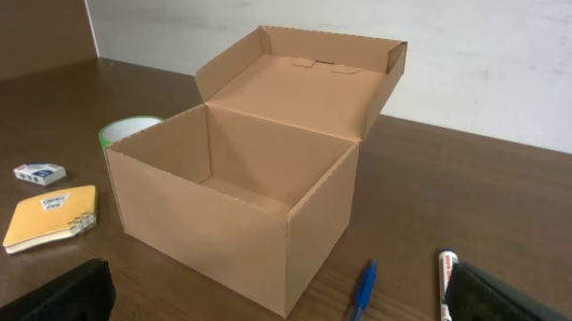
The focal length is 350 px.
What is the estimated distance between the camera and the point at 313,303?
29.4 cm

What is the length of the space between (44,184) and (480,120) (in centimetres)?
62.7

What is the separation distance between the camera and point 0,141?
0.538 m

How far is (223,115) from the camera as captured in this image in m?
0.401

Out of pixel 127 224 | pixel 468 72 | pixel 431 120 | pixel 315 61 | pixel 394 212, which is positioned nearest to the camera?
pixel 127 224

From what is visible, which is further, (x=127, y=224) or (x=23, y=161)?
(x=23, y=161)

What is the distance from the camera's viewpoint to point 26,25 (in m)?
0.819

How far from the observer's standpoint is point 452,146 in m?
0.534

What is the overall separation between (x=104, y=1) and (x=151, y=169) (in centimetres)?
80.0

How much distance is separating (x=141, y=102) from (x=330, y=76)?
0.429 meters

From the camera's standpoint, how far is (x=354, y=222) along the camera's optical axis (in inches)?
15.07

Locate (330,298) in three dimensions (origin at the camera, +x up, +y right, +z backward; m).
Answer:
(-0.116, 0.037, -0.299)

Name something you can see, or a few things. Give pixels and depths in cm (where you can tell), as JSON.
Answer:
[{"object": "blue-capped marker", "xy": [444, 295]}, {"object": "yellow spiral notepad", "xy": [47, 217], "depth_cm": 36.0}, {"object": "blue pen", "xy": [359, 295], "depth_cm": 29.5}]

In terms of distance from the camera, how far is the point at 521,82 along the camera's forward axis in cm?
50.3

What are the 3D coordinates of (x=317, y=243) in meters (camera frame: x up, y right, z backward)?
(-0.069, 0.026, -0.297)

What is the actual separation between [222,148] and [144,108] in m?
0.310

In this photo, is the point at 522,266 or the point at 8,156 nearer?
the point at 522,266

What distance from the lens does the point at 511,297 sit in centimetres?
7.3
